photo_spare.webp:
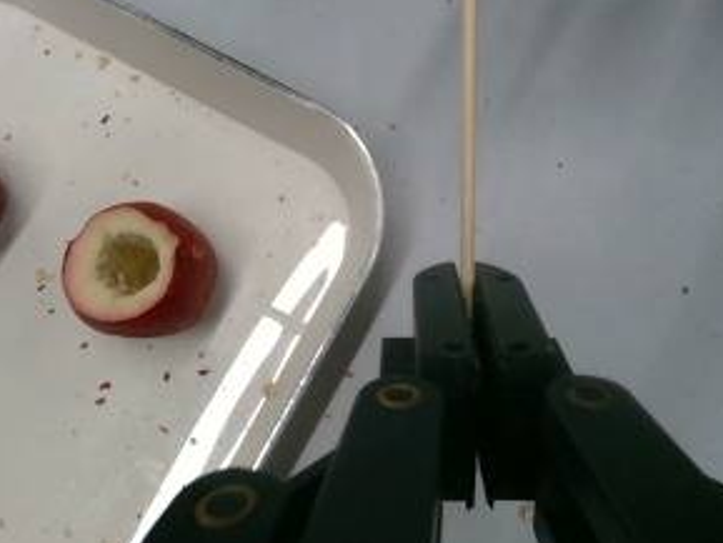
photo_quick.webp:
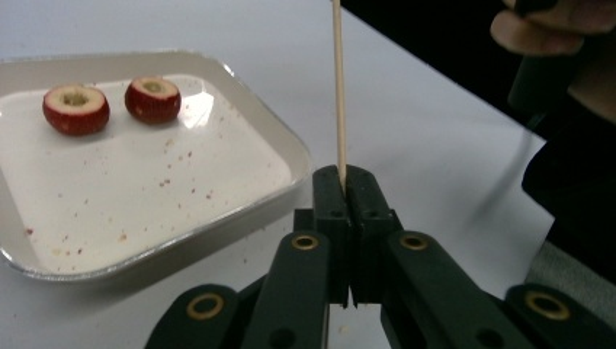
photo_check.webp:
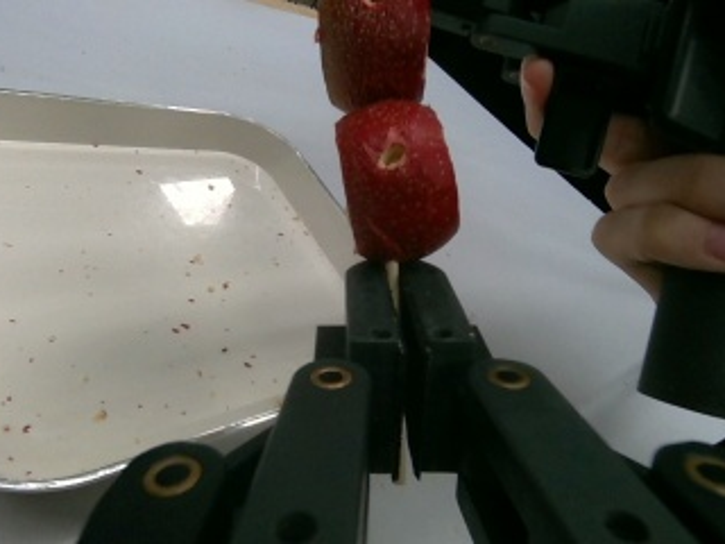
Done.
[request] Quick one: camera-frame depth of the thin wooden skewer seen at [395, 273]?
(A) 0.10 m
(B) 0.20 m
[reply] A
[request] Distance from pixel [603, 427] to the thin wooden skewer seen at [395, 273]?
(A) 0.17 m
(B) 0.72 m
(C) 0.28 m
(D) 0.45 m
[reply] A
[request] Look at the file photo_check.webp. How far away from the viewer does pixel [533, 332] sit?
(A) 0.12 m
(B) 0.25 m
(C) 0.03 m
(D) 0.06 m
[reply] B
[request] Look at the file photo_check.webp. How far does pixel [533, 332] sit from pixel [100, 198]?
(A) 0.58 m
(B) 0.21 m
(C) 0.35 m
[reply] B
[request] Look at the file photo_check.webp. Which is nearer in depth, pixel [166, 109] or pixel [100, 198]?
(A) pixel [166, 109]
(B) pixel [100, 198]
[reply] B
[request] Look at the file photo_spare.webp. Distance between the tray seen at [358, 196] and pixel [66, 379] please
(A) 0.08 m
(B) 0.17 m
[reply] A
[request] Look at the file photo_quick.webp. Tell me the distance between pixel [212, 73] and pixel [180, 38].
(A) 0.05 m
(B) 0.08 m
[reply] B
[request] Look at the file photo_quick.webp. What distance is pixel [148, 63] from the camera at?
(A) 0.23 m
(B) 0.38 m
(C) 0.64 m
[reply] A
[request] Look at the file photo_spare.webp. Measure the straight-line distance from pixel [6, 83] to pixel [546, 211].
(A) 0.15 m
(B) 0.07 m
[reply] A
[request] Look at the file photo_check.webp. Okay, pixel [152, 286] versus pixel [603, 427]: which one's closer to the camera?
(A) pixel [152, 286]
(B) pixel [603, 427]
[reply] A
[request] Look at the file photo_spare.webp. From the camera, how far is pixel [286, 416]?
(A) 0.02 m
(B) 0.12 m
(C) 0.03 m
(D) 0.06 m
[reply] B
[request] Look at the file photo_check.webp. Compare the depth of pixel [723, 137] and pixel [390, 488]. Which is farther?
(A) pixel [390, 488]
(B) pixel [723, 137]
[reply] A
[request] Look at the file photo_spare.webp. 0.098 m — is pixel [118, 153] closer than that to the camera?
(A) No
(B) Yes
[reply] A
